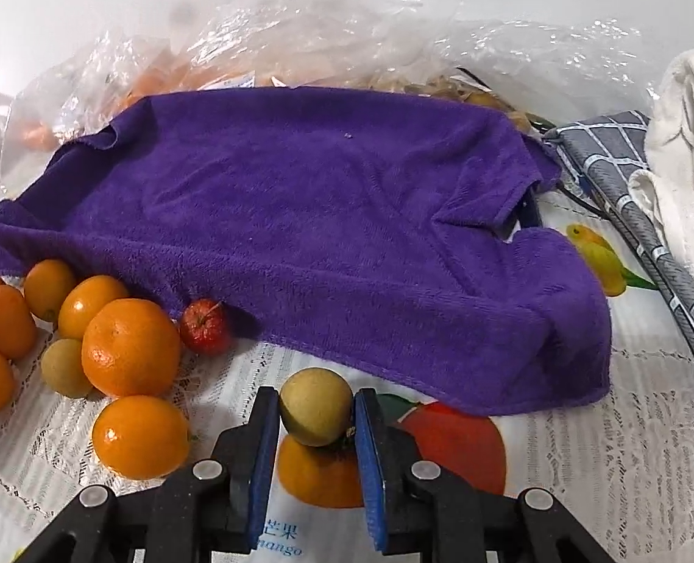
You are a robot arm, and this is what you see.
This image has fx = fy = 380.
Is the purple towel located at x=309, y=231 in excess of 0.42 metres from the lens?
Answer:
nope
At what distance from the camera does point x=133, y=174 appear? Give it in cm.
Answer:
25.3
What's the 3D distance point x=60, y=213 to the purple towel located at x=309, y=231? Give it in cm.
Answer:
19.3
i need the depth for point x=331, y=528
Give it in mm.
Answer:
104
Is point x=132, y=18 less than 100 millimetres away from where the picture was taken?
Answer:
nope
